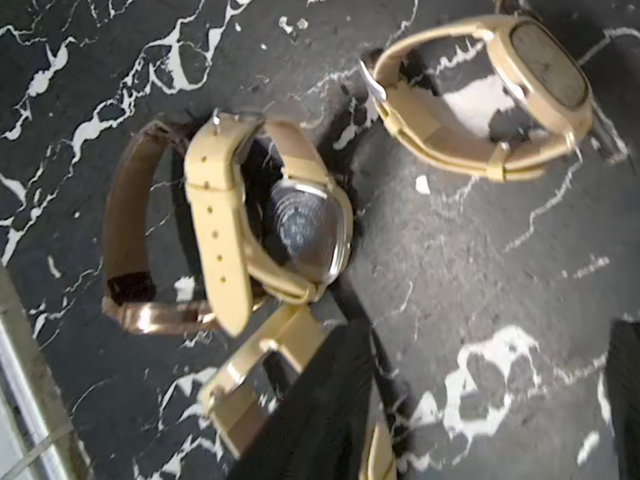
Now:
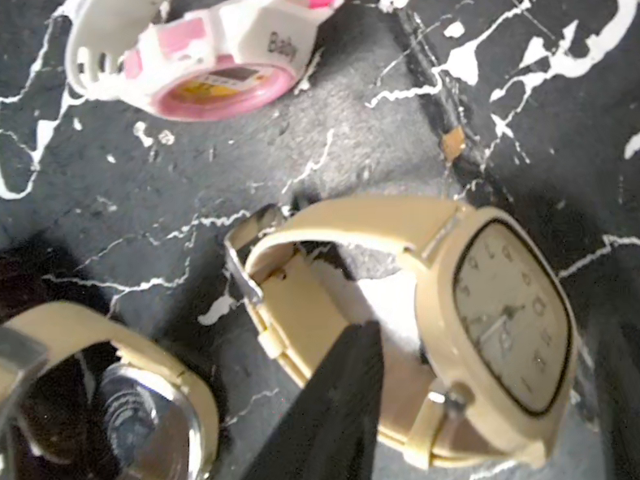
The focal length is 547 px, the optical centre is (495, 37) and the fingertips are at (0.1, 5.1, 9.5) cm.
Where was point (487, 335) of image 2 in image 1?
[535, 68]
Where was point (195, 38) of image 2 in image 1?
out of view
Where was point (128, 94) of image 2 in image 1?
out of view
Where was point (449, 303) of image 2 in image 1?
[510, 47]
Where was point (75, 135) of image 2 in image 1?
[236, 35]
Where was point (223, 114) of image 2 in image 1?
out of view
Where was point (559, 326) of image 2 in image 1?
[579, 79]
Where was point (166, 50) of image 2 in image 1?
out of view
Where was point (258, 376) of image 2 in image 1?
[376, 178]
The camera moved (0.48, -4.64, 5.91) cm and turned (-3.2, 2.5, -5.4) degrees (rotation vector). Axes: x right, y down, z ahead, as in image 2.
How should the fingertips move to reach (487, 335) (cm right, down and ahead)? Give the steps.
In image 1: (535, 68)
Lens distortion: small
Without the rotation = (535, 68) rotated by (3.2, -2.5, 5.4) degrees = (509, 40)
Shift in y = 40 − 335 = -295 px
Pixels from centre = 40 − 37 = 3 px
Depth = (focal length × move down − pixels from centre × move ahead) / shift = (547 × (-4.64) − 3 × 5.91) / (-295) = (-2538.08 − 17.73) / (-295) = -2555.81 / (-295) = 8.7 cm
Right of the camera ≈ -0.1 cm
Down from the camera ≈ 4.4 cm
Offset = (right, down, depth) − fingertips = (-0.1, 4.4, 8.7) − (0.1, 5.1, 9.5) = (-0.2, -0.7, -0.8) cm
If I closed now, would that point be between the fingertips? yes
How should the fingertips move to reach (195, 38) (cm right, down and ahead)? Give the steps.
In image 1: out of view, so can't triangulate
Estimated depth ≈ 9.8 cm
Right of the camera = (x − centre x) × depth / focal length = (195 − 495) × 9.8 / 547 = -5.4 cm
Down from the camera = (y − centre y) × depth / focal length = (38 − 37) × 9.8 / 547 = 0.0 cm
Offset = (right, down, depth) − fingertips = (-5.4, 0.0, 9.8) − (0.1, 5.1, 9.5) = (-5.5, -5.1, 0.3) cm
If I closed now, would that point be between the fingertips? no
